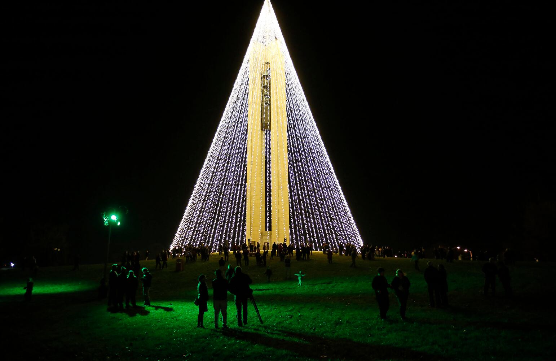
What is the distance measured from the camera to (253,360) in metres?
6.11

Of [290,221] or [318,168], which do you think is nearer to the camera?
[318,168]

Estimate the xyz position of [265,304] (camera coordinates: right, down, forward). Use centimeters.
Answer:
(-37, 365, 1091)

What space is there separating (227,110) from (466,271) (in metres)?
19.6

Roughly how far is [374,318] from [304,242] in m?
18.7

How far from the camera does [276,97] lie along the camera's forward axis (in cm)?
3769

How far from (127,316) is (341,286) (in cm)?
731

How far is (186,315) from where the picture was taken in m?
9.77

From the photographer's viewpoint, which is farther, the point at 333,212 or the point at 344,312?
the point at 333,212

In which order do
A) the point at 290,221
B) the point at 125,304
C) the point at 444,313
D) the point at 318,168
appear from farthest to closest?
the point at 290,221
the point at 318,168
the point at 125,304
the point at 444,313

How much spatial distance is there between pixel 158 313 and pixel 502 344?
820 cm

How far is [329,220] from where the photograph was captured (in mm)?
29844

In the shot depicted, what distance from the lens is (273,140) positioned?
36.6m

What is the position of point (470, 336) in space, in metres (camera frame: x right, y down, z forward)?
(3.51, 2.85, 6.77)

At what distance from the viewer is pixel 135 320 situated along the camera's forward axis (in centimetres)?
946

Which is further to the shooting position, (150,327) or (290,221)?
(290,221)

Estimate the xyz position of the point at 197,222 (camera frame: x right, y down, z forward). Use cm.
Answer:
(-600, 317, 2769)

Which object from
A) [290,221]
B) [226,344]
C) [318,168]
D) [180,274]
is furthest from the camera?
[290,221]

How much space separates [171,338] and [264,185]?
32455mm

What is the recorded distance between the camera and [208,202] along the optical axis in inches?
1120

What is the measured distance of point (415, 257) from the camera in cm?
1631

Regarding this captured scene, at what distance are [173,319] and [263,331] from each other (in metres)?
2.82

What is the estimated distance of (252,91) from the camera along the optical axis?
3834 cm
